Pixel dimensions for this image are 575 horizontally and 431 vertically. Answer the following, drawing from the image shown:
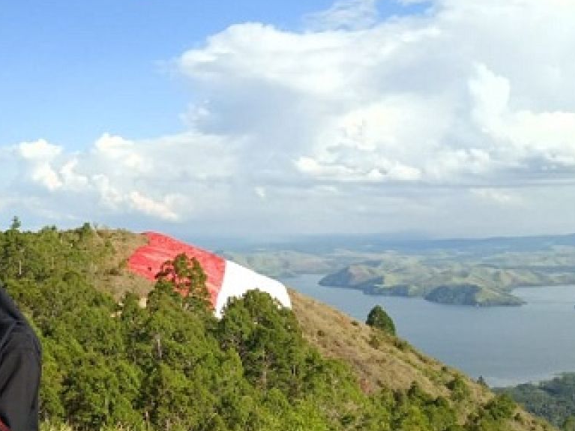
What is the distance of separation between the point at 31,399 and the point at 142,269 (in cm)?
4031

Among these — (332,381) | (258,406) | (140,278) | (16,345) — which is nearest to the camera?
(16,345)

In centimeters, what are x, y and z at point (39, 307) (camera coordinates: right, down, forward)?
(-786, 293, 2311)

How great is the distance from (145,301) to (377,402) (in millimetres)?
11202

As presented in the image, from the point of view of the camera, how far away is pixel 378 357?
144ft

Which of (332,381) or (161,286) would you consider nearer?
(332,381)

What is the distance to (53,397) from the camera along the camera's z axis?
16.9m

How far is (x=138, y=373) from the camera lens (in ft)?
69.4

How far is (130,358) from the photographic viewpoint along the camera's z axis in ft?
75.8

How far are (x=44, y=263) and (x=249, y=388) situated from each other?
1138cm

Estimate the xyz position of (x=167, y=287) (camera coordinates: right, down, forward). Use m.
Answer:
(-5.45, 3.28, 33.47)

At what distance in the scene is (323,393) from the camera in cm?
2617

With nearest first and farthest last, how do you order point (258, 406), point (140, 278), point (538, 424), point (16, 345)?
point (16, 345) → point (258, 406) → point (140, 278) → point (538, 424)

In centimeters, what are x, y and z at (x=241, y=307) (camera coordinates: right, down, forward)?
(-187, 372, 2981)

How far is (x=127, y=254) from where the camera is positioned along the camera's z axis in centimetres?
4327

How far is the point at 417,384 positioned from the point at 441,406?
6.79m

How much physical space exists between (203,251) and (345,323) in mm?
10653

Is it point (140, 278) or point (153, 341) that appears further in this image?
point (140, 278)

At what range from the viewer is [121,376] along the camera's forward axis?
19.3m

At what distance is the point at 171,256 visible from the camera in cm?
4470

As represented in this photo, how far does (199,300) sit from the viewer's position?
1365 inches

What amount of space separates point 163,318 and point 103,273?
15885 millimetres

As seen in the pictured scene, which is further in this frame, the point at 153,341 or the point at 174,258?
the point at 174,258
